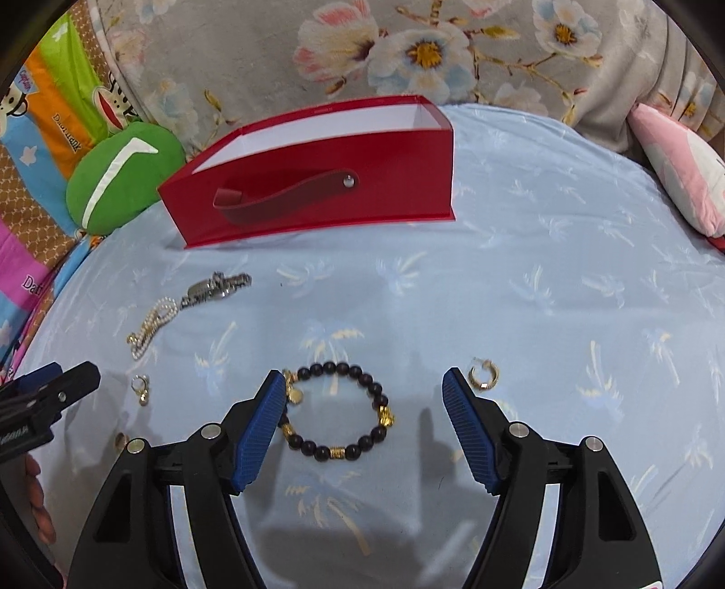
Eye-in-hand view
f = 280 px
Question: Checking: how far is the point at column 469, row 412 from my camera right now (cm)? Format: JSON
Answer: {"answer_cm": 8.5}

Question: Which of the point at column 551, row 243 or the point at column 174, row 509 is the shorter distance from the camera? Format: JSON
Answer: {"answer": "point at column 174, row 509"}

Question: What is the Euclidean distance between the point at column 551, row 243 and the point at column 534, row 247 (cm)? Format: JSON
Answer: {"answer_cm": 2.4}

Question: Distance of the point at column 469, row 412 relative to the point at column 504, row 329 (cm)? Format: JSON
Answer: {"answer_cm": 10.1}

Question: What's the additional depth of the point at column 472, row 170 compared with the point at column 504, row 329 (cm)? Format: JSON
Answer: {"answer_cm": 16.8}

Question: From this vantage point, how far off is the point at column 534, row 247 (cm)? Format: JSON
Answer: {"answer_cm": 21.7}

